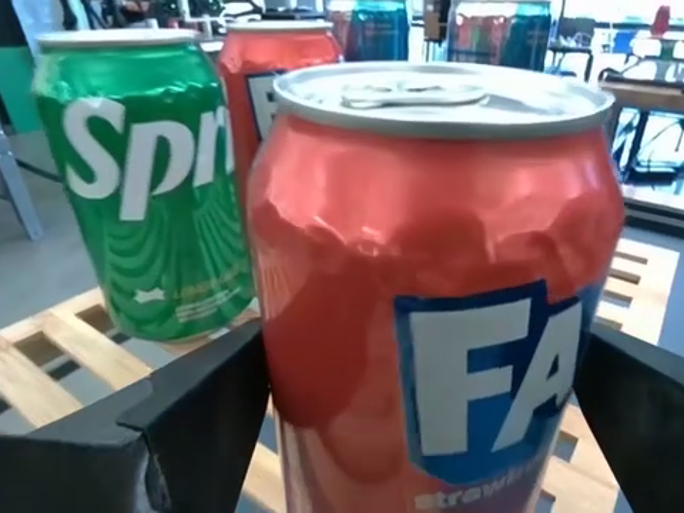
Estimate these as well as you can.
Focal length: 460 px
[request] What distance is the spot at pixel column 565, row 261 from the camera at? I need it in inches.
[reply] 2.7 in
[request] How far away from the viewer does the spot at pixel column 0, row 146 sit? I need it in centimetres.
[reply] 204.0 cm
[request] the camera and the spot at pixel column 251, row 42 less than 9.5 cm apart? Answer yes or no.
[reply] No
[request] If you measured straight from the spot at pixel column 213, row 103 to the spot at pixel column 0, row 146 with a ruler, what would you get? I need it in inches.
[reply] 92.6 in
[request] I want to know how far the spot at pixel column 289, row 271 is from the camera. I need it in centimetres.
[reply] 7.4 cm
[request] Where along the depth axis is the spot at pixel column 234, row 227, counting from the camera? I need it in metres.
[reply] 0.206 m
